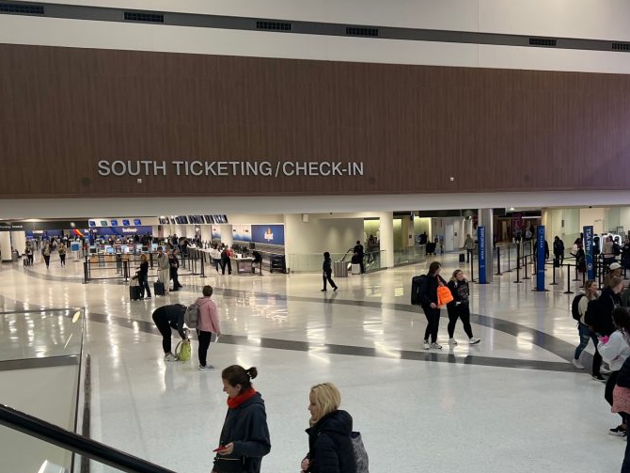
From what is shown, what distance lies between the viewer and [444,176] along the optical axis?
652 inches

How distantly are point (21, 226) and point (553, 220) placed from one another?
26210 millimetres

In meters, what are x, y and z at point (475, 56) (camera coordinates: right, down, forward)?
(4.15, -4.62, 17.14)

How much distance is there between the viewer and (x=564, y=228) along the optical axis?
34.7 metres

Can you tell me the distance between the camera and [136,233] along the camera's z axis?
54.1 metres

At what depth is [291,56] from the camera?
52.5ft

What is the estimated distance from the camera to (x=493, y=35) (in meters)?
17.4

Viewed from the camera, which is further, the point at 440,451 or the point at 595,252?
the point at 595,252

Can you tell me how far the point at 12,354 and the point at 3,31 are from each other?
290 inches

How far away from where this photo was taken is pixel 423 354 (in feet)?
35.5

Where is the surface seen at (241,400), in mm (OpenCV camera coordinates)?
(-496, 1102, 4356)

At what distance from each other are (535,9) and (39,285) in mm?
20581

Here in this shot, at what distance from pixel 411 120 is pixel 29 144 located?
28.6 feet

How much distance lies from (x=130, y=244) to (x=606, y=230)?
2764cm

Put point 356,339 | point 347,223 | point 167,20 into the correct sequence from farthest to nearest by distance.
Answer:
point 347,223
point 167,20
point 356,339

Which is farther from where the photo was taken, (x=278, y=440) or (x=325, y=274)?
(x=325, y=274)

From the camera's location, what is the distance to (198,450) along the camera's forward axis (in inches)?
258

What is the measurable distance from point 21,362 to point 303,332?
541cm

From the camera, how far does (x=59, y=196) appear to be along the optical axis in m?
14.3

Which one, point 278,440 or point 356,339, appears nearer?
point 278,440

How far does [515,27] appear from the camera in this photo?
57.5ft

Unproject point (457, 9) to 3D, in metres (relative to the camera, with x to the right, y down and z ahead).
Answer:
(3.67, -5.80, 17.15)

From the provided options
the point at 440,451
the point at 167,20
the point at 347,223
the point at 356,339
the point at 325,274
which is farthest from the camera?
the point at 347,223
